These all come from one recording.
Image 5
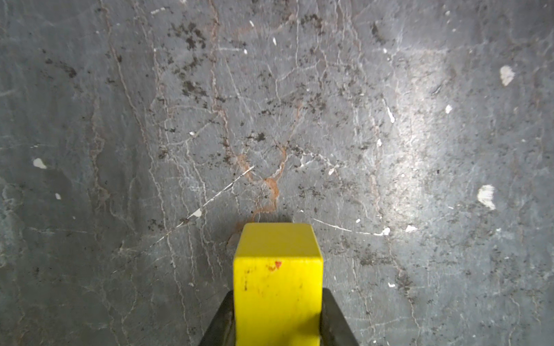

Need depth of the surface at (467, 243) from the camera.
roughly 11.3 cm
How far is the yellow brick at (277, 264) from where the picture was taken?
roughly 7.1 cm
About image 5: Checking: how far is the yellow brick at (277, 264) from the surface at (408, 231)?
roughly 7.7 cm
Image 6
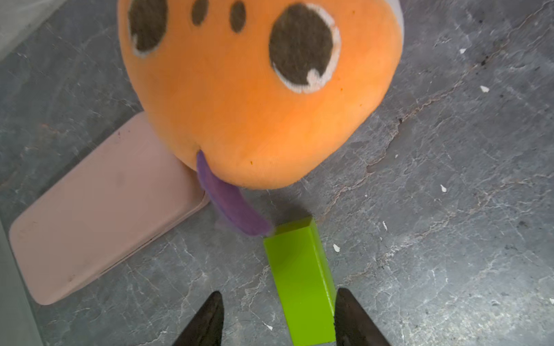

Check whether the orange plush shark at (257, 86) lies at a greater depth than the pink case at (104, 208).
no
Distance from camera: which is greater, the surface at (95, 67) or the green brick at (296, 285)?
the surface at (95, 67)
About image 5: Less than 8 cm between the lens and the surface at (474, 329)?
no
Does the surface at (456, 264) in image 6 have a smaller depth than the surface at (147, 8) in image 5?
no
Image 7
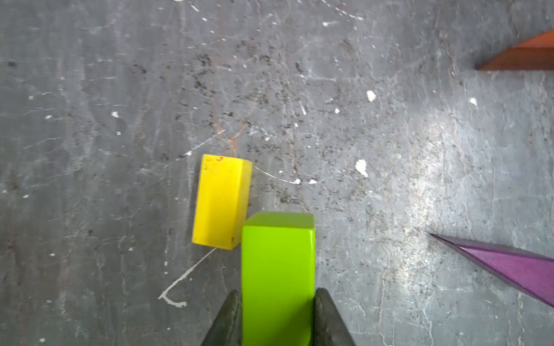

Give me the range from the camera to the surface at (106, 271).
roughly 19.8 cm
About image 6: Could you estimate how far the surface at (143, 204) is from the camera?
roughly 14.7 cm
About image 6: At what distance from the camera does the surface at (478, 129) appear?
roughly 13.2 cm
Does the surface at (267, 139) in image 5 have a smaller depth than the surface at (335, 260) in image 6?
yes
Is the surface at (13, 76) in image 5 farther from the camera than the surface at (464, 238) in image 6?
no
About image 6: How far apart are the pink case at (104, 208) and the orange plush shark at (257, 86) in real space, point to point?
roughly 14.4 cm
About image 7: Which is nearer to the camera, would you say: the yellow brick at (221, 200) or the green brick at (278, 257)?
the green brick
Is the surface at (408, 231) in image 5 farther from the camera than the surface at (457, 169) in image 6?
no
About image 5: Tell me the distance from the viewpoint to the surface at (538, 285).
roughly 11.7 cm
